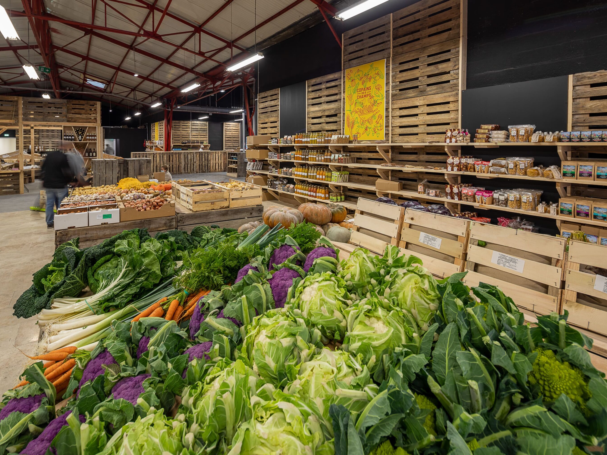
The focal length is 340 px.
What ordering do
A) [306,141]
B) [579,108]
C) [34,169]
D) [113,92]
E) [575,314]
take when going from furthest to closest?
[113,92] > [34,169] > [306,141] > [579,108] > [575,314]

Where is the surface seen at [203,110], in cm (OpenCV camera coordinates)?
(-617, -724, 2084)

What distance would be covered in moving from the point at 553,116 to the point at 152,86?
809 inches

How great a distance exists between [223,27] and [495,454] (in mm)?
11632

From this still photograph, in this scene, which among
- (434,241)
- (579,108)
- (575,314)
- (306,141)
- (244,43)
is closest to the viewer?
(575,314)

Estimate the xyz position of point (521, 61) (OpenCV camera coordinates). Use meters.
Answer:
(2.97, -2.26, 4.57)

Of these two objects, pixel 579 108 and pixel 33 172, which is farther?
pixel 33 172

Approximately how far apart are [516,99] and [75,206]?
19.3ft

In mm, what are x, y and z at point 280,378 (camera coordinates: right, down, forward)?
(-67, 447, 994)

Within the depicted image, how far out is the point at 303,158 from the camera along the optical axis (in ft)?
27.6

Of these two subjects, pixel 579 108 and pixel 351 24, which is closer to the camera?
pixel 579 108

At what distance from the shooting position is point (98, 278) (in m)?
2.52

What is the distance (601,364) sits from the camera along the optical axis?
4.06 ft

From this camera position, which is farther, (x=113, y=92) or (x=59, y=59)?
(x=113, y=92)

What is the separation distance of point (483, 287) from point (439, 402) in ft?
1.62

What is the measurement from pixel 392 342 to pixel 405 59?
6.30 metres

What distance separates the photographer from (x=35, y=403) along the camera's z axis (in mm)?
1260

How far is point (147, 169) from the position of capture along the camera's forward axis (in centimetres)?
894

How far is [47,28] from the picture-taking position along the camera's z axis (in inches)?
453

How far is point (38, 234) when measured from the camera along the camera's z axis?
254 inches

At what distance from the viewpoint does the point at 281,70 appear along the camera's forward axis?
32.1 feet

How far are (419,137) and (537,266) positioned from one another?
4.51 m

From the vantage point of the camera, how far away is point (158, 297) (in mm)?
2158
